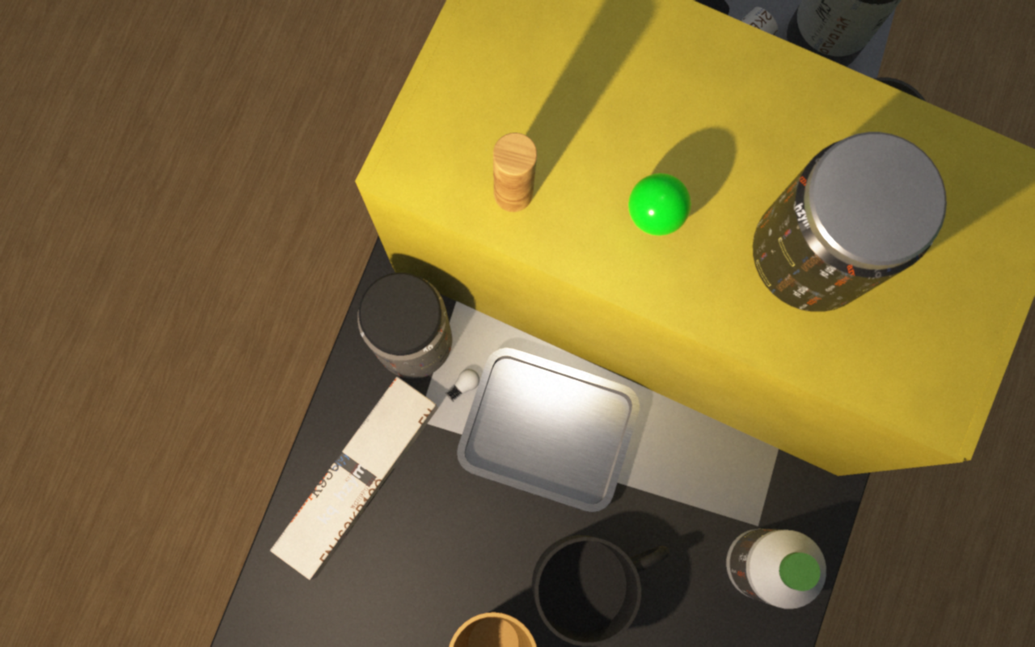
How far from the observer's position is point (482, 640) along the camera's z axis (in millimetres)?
1012

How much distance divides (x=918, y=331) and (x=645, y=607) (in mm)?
388

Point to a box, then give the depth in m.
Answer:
(354, 479), 0.999 m

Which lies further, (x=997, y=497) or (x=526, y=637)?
(x=997, y=497)

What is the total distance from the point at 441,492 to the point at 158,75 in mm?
1202

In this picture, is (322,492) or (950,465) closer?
(322,492)

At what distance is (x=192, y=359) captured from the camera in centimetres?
185.2

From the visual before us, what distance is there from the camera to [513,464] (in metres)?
1.039

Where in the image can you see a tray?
(548, 429)

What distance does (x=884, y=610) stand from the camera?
70.93 inches

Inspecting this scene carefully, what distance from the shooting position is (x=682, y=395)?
1.010 metres

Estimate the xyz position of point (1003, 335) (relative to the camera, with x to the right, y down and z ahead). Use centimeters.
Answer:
(33.9, 0.8, 78.0)

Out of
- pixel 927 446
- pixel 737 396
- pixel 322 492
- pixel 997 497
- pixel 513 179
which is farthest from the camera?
pixel 997 497

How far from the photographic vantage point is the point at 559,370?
3.380ft

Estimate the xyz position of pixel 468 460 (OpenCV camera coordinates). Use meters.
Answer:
(-0.045, 0.127, 1.039)

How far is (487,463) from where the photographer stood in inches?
40.92

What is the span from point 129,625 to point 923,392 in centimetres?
141.5

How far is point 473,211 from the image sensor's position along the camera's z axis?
78.9cm

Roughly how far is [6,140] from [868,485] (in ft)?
5.115
